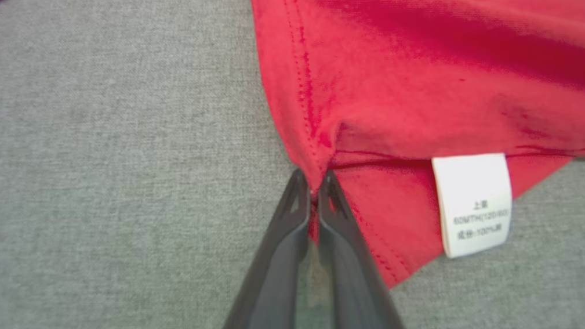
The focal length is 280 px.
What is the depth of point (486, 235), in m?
0.093
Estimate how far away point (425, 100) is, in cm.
10.3
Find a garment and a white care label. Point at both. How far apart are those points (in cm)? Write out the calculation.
Garment: at (427, 78), depth ≈ 10.6 cm
White care label: at (476, 203), depth ≈ 9.1 cm
Difference in the image plane ≈ 4.6 cm
Depth difference = 10.6 - 9.1 = 1.5 cm
Distance = √(difference in the image plane² + depth difference²) = √(4.6² + 1.5²) = 4.8 cm
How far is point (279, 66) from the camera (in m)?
0.104
